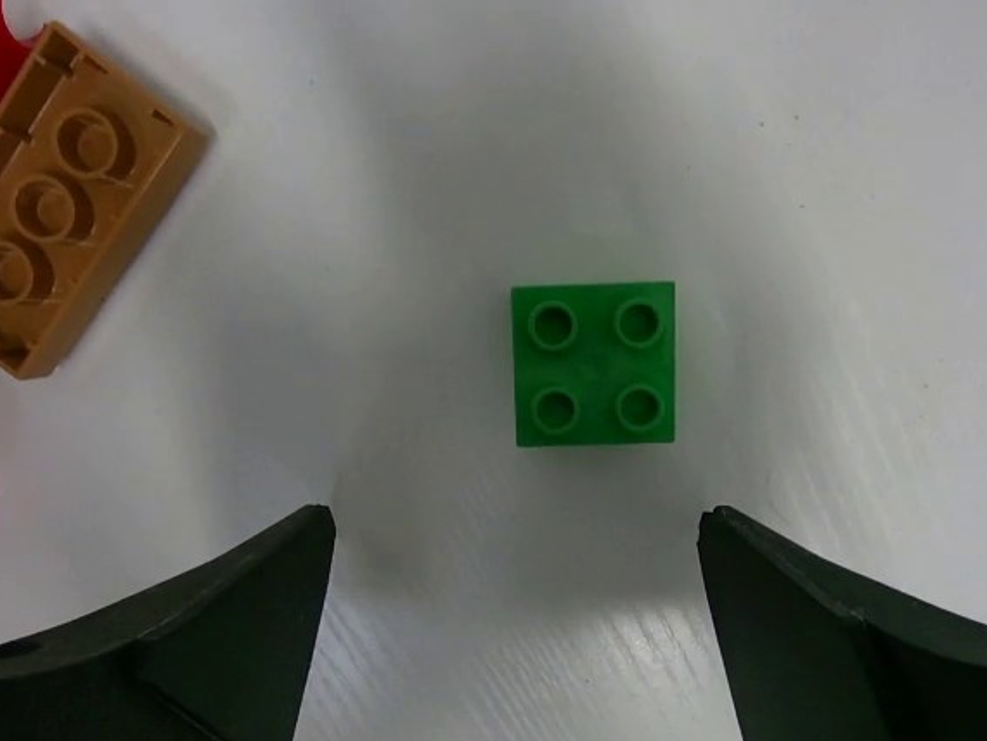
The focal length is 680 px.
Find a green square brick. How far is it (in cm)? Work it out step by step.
Pixel: (594, 364)
Endpoints: (514, 367), (675, 361)
Span in the image = sqrt((675 - 514)^2 + (367 - 361)^2) = 161 px
Real span ≈ 3.1 cm
Depth = focal length * real span / span in the image = 680 * 3.1 / 161 = 13.1 cm
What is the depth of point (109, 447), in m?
0.15
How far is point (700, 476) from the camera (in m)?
0.15
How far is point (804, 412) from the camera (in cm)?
15.1
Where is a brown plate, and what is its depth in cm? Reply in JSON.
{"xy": [56, 217], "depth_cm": 14.0}
